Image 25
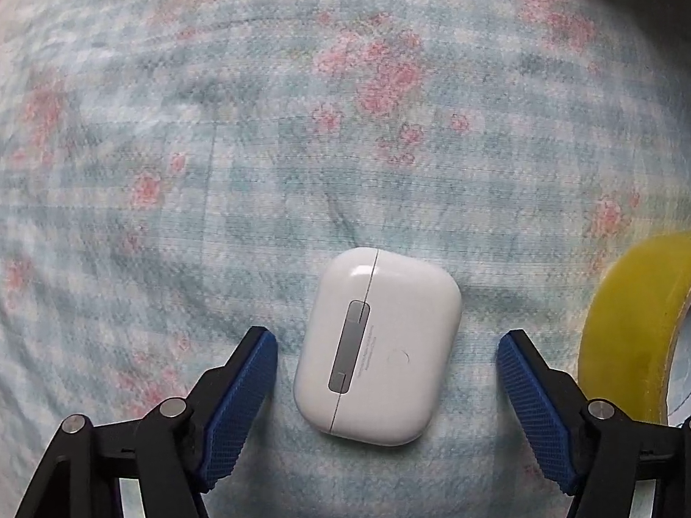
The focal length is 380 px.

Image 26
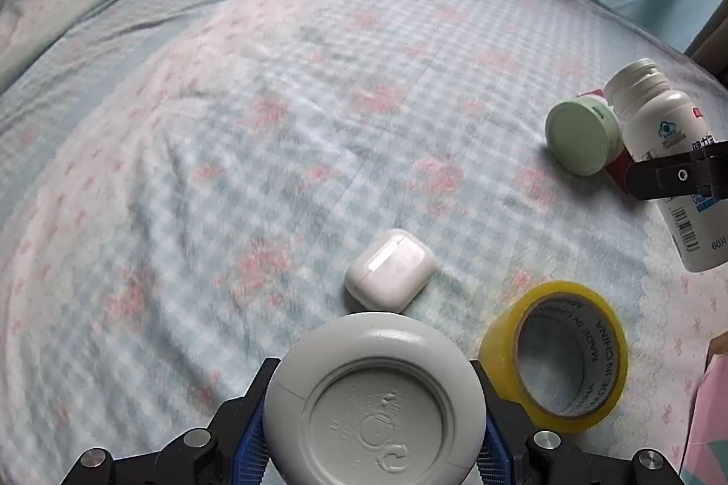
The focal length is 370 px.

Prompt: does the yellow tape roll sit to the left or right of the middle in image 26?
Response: right

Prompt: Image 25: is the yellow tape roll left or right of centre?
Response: right

